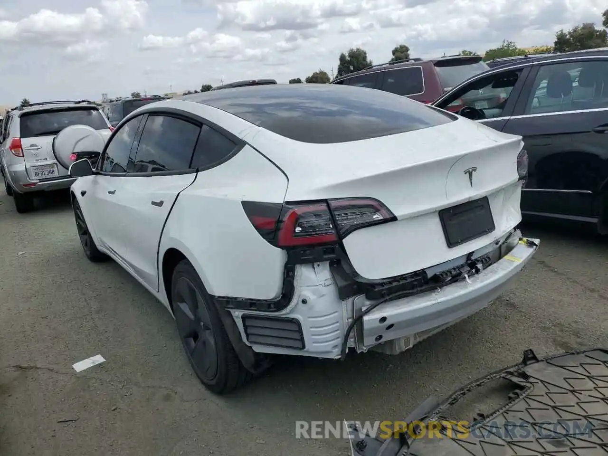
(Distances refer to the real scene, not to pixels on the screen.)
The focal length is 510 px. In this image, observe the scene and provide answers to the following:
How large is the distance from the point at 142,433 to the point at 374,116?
220 cm

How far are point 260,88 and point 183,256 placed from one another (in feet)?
4.69

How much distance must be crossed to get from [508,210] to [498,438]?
1335mm

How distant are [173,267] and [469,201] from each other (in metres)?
1.79

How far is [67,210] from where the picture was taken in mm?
8734

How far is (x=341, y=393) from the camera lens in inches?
113

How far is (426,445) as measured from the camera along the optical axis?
209 centimetres

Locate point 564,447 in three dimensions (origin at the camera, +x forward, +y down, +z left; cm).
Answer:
(204, 88, -105)

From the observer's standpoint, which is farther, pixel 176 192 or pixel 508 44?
pixel 508 44

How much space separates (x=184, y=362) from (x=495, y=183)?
2227mm

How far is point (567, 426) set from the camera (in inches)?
84.9

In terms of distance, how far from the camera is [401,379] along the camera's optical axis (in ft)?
9.66

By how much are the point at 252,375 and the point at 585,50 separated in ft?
13.8

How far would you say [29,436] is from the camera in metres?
2.75

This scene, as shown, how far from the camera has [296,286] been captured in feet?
7.23

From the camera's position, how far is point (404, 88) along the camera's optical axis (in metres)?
8.59

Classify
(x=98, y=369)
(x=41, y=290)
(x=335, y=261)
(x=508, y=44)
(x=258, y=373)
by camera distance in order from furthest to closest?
1. (x=508, y=44)
2. (x=41, y=290)
3. (x=98, y=369)
4. (x=258, y=373)
5. (x=335, y=261)

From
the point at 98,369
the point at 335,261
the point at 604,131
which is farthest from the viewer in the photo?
the point at 604,131

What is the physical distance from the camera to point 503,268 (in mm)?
2688

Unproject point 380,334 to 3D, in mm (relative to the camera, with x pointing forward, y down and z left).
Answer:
(2287, 482, -345)

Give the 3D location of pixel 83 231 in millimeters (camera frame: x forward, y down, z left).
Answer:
(5480, 33, 2391)

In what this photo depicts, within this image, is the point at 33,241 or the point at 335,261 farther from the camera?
the point at 33,241

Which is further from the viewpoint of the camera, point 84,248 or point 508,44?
point 508,44
